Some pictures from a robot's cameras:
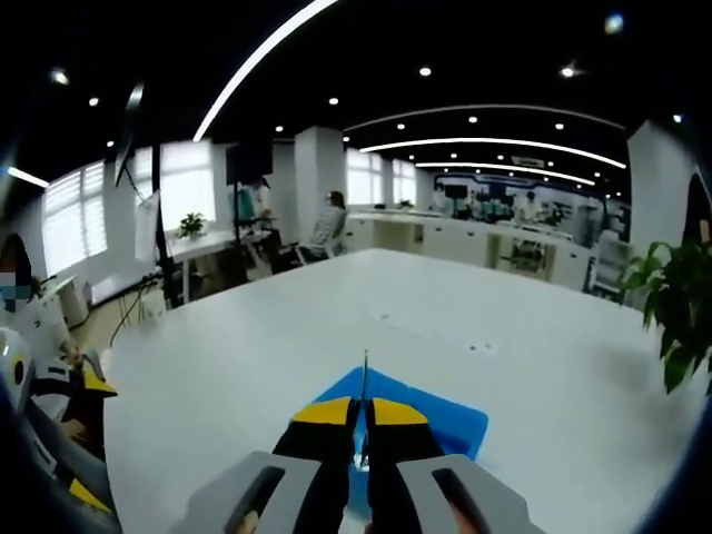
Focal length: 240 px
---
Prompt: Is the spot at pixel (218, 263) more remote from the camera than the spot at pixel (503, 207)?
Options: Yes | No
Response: No

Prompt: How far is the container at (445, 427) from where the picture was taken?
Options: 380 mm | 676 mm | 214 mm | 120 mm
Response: 214 mm

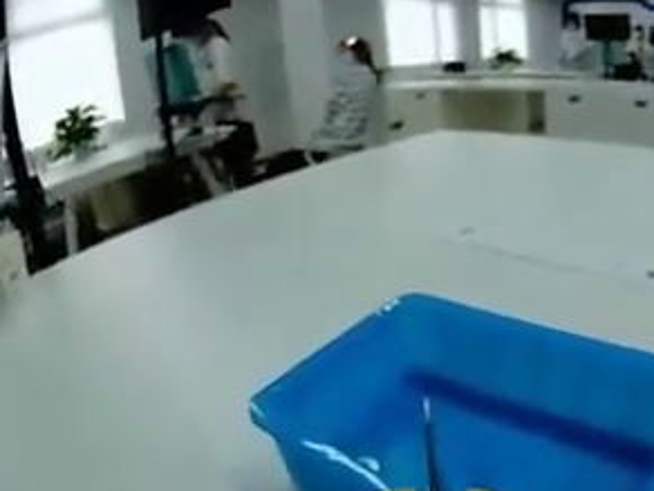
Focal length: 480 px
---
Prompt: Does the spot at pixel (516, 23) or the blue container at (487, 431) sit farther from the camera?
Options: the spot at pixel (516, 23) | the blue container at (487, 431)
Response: the spot at pixel (516, 23)

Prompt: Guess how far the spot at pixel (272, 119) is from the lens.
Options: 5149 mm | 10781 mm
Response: 5149 mm

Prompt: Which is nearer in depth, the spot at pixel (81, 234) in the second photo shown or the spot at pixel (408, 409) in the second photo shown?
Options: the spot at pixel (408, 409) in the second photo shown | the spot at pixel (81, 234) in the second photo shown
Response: the spot at pixel (408, 409) in the second photo shown

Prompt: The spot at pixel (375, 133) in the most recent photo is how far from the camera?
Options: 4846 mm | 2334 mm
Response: 2334 mm

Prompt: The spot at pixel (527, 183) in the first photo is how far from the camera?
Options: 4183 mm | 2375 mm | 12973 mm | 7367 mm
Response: 4183 mm

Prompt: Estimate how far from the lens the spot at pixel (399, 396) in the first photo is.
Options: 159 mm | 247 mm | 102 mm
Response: 247 mm

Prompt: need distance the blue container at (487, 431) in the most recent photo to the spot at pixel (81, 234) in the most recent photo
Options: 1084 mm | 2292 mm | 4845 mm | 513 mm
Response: 2292 mm

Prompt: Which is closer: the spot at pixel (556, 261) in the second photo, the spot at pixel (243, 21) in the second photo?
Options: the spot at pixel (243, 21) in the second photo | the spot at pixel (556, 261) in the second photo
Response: the spot at pixel (556, 261) in the second photo

